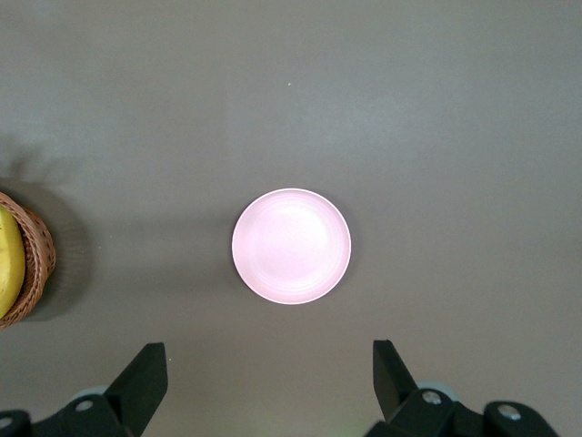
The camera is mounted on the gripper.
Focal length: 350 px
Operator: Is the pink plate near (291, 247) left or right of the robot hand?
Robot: Right
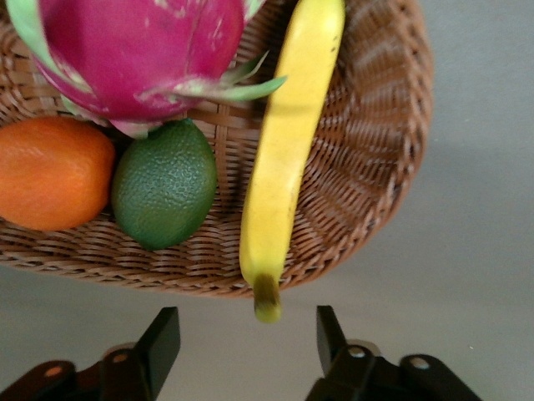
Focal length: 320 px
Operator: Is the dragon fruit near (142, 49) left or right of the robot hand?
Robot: Left
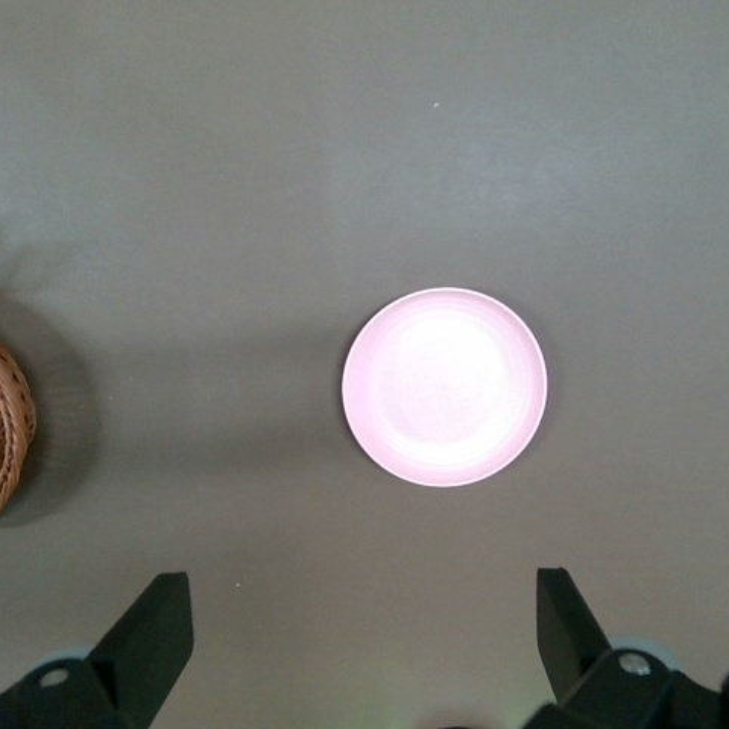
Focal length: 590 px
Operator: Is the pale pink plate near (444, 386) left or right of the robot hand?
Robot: Right
